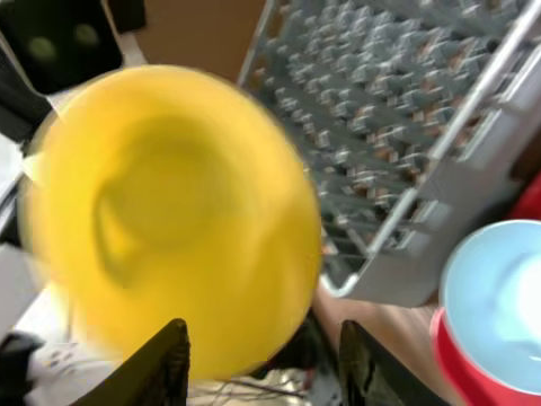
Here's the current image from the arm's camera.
Input: would 0.11 meters of forward travel leave the gripper short of the yellow cup
Return a boolean.
Output: false
Input: sideways offset the yellow cup vs gripper
I need it in meters. Positive means right.
Output: -0.033
Input: on the wrist cam picture how far up or down is the yellow cup from where the fingers aim
I need it in meters. Positive means down.
Output: -0.013
